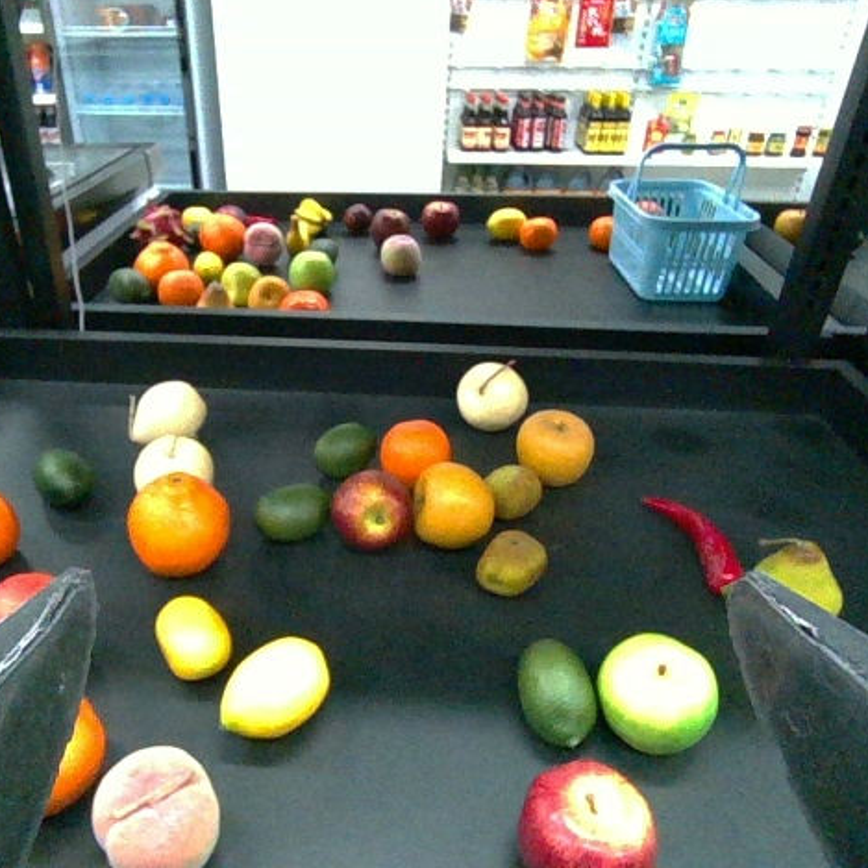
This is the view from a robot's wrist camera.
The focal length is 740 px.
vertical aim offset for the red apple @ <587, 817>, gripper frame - 0.362 m down
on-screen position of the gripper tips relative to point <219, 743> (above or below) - above
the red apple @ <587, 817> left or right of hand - right
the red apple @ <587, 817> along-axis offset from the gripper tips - 0.197 m
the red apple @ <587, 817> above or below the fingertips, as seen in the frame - below
